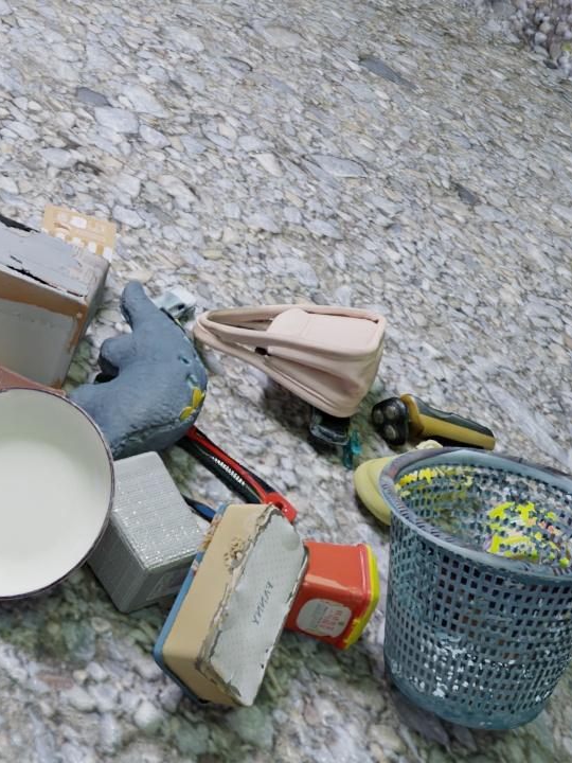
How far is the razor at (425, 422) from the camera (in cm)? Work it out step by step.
Edges: (372, 425), (489, 429)
True size across the view ≈ 14.6 cm
Size in the image = √((489 - 372)² + (429 - 425)²) = 117 px
Focal length ≈ 970 px
Distance from the camera = focal length × true size / size in the image = 970 × 14.6 / 117 = 121.0 cm
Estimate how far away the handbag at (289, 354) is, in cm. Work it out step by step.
Edges: (197, 316), (363, 398)
True size across the view ≈ 22.9 cm
Size in the image = √((363 - 197)² + (398 - 316)²) = 185 px
Distance from the camera = focal length × true size / size in the image = 970 × 22.9 / 185 = 120.1 cm
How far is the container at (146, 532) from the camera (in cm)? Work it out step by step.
Edges: (113, 466), (184, 579)
True size across the view ≈ 12.4 cm
Size in the image = √((184 - 113)² + (579 - 466)²) = 133 px
Distance from the camera = focal length × true size / size in the image = 970 × 12.4 / 133 = 90.4 cm
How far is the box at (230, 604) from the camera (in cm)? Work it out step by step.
Edges: (271, 504), (194, 698)
True size across the view ≈ 18.2 cm
Size in the image = √((271 - 194)² + (698 - 504)²) = 209 px
Distance from the camera = focal length × true size / size in the image = 970 × 18.2 / 209 = 84.5 cm
